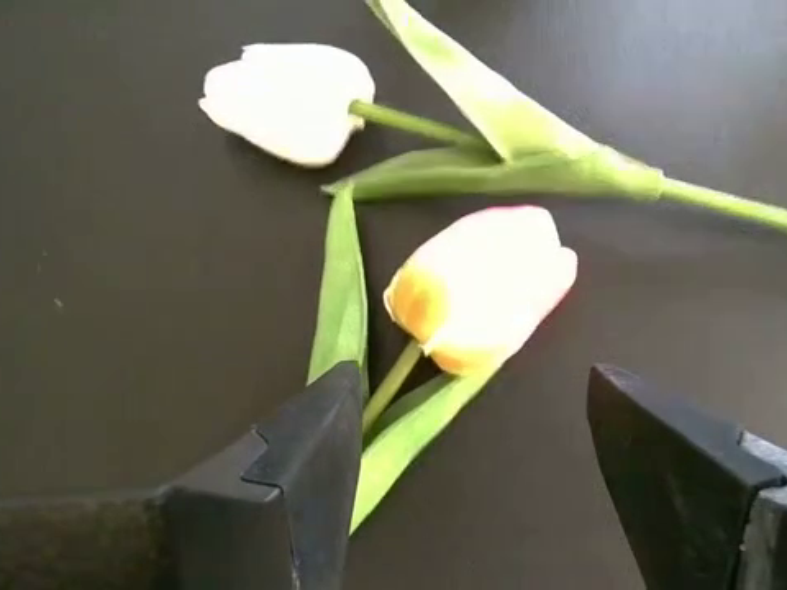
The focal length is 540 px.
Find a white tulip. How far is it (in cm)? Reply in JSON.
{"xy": [291, 102], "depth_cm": 14.7}
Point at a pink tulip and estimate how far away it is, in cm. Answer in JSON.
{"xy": [484, 282], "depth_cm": 12.6}
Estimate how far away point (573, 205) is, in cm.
16.5
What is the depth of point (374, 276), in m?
0.15
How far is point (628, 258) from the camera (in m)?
0.16
